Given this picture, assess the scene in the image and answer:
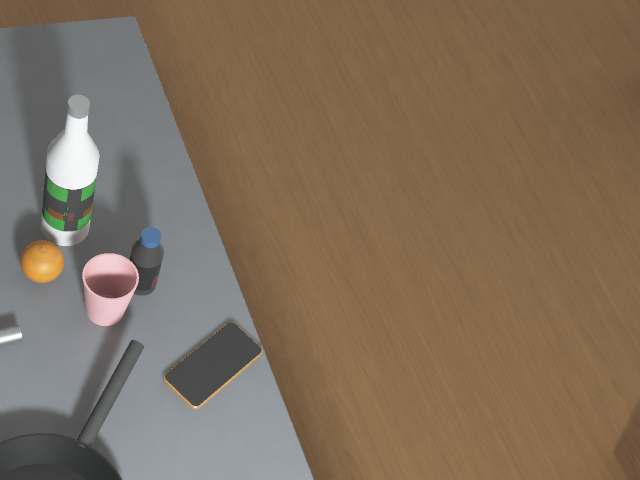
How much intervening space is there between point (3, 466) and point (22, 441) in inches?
1.70

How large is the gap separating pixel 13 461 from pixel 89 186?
41.6 centimetres

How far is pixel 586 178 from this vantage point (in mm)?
3463

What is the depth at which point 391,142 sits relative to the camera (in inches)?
131.94

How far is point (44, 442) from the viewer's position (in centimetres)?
157.4

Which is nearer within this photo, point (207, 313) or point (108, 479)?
point (108, 479)

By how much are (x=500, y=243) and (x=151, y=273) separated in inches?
66.08

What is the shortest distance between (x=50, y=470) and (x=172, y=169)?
0.583 m

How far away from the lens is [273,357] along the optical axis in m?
2.836

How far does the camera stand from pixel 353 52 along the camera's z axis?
3530 millimetres

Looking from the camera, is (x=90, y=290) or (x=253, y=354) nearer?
(x=90, y=290)

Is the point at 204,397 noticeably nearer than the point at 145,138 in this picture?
Yes

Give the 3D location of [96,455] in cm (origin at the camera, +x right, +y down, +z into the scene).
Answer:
(-30.9, 29.8, 157.4)

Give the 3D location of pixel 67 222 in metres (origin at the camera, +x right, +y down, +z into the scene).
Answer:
(-0.389, -0.027, 1.753)

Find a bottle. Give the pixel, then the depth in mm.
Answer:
[70, 178], 1665 mm

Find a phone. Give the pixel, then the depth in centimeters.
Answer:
(212, 365), 173.7 centimeters

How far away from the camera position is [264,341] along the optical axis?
2856 mm

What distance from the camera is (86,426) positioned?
62.58 inches

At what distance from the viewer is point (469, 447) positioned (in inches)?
111.24
